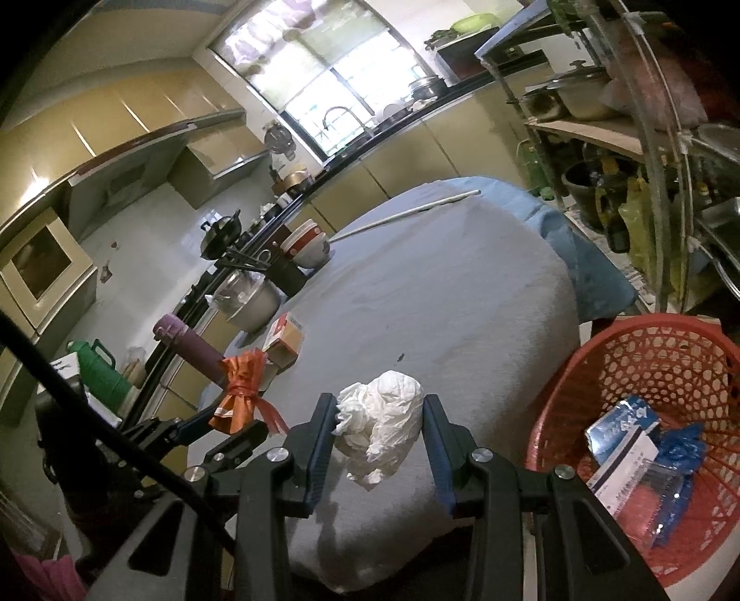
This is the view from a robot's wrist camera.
Range to pixel 177,188?
(A) 2.8 feet (B) 7.5 feet (C) 1.8 feet (D) 4.6 feet

D

Estimate the camera's range to pixel 273,281.
(A) 1.5 feet (B) 2.3 feet

B

Estimate, in the real 3D scene, the distance from pixel 400,319 to pixel 471,457.
(A) 0.6 feet (B) 0.9 feet

B

